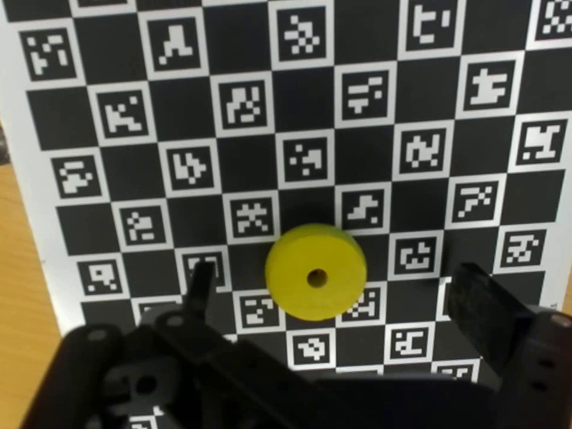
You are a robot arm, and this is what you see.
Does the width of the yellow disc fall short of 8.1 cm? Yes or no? Yes.
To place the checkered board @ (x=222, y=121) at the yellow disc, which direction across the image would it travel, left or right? right
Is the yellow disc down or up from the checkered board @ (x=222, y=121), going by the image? down
